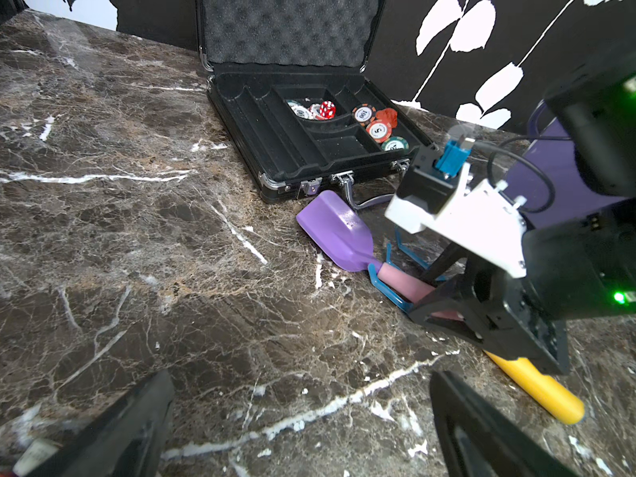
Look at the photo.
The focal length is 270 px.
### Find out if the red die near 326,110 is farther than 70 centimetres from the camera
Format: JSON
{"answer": false}

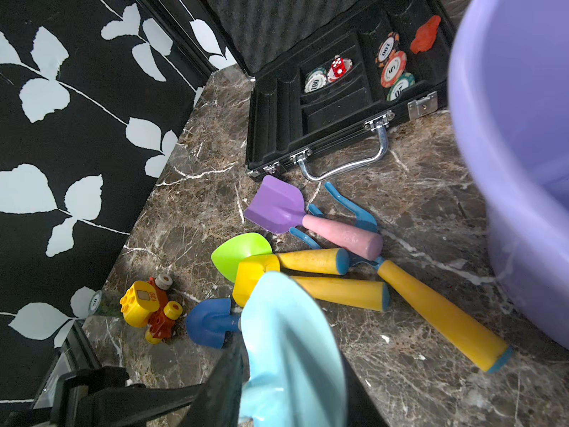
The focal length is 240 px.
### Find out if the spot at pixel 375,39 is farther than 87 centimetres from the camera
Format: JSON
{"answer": false}

